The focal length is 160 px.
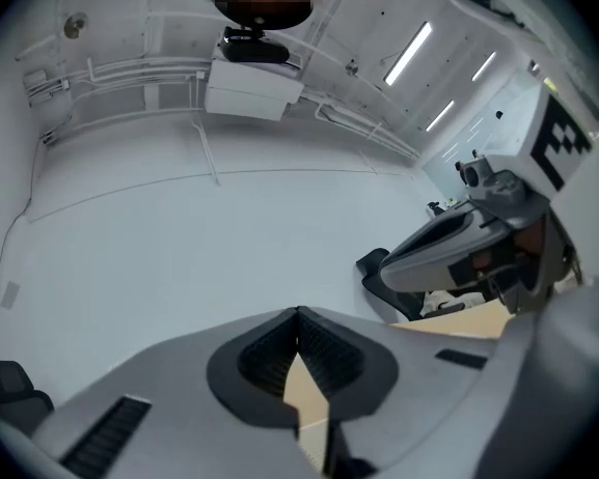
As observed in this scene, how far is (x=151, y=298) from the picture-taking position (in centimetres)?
55.5

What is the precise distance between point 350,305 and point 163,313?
1.114 m

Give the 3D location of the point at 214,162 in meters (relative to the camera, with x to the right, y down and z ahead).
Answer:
(-0.683, -0.622, 1.076)

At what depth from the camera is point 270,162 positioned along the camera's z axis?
1.353m

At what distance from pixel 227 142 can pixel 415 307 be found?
2.030 m

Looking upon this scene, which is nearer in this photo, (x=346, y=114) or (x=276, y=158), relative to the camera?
(x=276, y=158)

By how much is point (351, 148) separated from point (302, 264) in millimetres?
2431

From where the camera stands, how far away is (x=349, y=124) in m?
1.907

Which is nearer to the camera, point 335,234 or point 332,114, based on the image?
point 335,234

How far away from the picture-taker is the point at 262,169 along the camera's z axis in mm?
1262

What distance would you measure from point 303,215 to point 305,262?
0.396 meters

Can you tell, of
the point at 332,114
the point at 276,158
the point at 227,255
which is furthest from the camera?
the point at 332,114

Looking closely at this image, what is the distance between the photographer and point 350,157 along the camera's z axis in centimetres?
223.2

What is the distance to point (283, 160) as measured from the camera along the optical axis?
1.452 m

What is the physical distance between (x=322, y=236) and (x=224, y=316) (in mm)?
857

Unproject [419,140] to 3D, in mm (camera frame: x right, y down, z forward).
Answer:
(3865, -3073, 3765)

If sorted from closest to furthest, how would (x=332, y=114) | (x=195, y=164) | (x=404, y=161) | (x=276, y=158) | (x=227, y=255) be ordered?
(x=227, y=255) → (x=195, y=164) → (x=276, y=158) → (x=332, y=114) → (x=404, y=161)

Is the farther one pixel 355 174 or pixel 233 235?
pixel 355 174

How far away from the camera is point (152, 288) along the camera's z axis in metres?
0.575

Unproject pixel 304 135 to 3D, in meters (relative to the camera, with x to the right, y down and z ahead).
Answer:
(0.086, -1.454, 1.928)

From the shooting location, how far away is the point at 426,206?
118.01 inches

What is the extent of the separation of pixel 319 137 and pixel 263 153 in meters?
1.210

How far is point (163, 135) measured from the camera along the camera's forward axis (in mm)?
946
